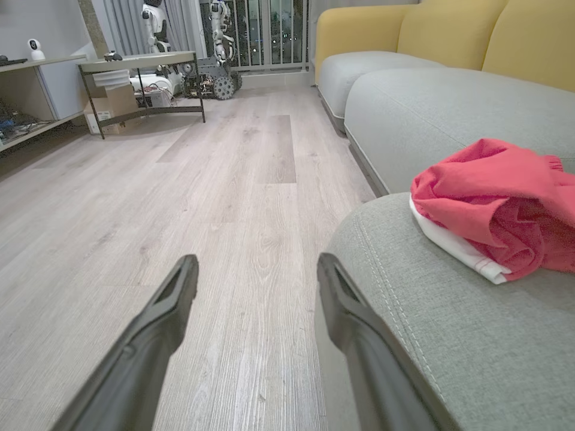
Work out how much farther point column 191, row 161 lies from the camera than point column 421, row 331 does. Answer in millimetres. 1304 mm
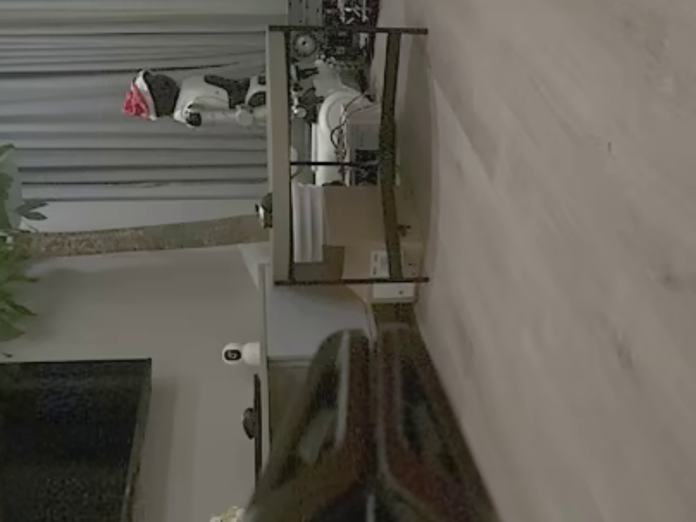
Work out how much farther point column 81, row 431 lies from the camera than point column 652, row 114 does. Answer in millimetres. 1754 mm
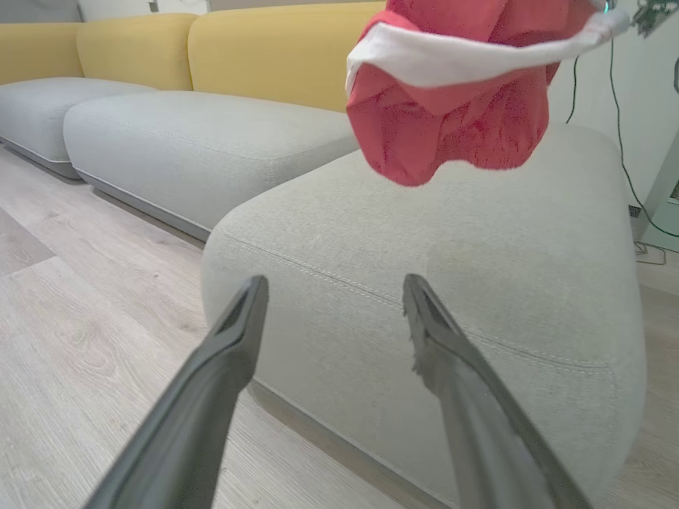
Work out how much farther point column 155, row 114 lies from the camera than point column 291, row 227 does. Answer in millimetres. 607 mm
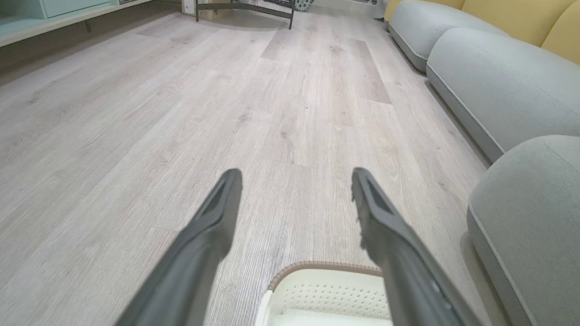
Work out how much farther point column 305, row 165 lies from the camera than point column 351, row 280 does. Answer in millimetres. 428 mm
